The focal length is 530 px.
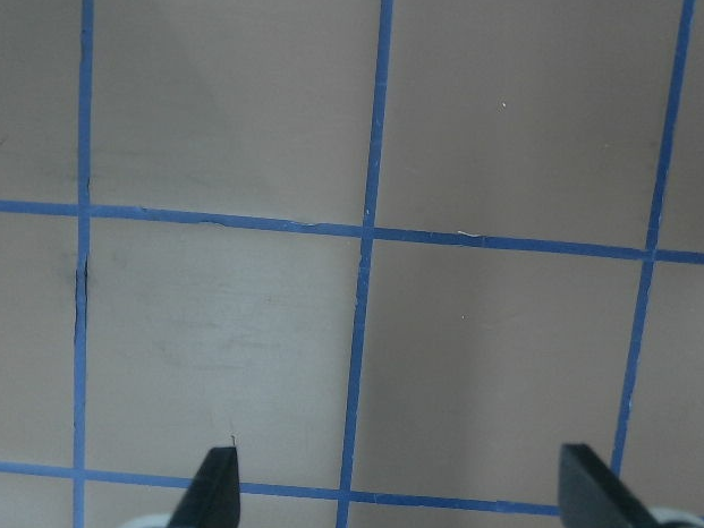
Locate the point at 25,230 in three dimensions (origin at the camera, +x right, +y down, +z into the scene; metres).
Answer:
(-0.278, -0.028, 0.449)

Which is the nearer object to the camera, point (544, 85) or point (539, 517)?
point (544, 85)

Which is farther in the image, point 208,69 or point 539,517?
point 539,517

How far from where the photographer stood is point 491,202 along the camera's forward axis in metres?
0.442

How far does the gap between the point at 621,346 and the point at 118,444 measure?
453mm

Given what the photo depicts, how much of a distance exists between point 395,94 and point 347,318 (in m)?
0.192

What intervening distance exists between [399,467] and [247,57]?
37.6 centimetres

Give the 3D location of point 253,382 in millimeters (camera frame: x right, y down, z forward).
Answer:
(-87, 104, 463)

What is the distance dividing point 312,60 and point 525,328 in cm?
28.8

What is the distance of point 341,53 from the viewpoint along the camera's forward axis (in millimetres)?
430

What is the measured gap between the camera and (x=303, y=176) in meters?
0.441

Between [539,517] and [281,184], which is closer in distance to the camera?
[281,184]

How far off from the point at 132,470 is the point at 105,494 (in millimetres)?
34

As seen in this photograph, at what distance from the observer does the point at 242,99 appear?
1.426 ft

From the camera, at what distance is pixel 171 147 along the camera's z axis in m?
0.440

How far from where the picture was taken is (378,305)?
1.488 feet

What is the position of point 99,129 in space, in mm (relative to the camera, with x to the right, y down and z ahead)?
(-210, -112, 439)

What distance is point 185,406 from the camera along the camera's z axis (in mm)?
466

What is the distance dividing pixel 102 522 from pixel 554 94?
0.548 meters

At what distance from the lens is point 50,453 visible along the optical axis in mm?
472

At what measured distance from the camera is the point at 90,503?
1.565 ft
